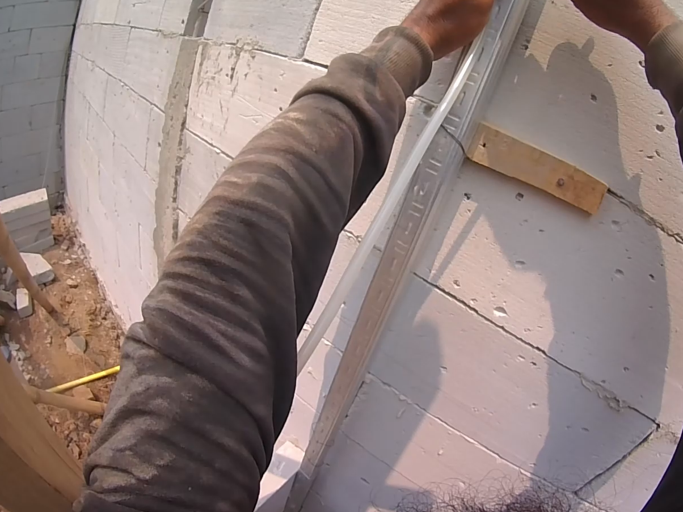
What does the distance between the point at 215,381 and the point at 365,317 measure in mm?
277

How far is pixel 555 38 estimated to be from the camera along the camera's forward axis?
25.5 centimetres

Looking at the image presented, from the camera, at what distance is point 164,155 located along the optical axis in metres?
0.794

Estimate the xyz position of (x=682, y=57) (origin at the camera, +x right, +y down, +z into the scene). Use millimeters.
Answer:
(221, -136, 118)

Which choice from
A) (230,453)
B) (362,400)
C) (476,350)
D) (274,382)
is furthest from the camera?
(362,400)

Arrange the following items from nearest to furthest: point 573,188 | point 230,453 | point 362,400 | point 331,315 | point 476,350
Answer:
point 230,453
point 331,315
point 573,188
point 476,350
point 362,400

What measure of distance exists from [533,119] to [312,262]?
263 mm

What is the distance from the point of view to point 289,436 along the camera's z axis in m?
0.786

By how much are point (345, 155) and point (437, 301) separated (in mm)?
261

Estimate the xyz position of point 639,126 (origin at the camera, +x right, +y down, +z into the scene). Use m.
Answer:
(0.282, -0.127, 0.228)

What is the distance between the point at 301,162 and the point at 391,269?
201 millimetres

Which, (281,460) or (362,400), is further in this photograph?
(281,460)

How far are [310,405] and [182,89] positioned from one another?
74.9 cm

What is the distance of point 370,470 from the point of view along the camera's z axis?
64.7cm

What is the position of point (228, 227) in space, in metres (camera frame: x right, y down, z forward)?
(-0.070, -0.017, 0.208)

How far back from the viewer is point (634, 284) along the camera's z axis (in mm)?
271

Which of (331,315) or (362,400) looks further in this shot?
(362,400)

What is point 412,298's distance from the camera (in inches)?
17.78

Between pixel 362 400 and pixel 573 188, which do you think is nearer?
pixel 573 188

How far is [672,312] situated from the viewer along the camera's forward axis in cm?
24.6

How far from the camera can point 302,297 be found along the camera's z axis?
0.254 metres

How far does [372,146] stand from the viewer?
254 mm

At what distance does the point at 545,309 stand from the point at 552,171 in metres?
0.158
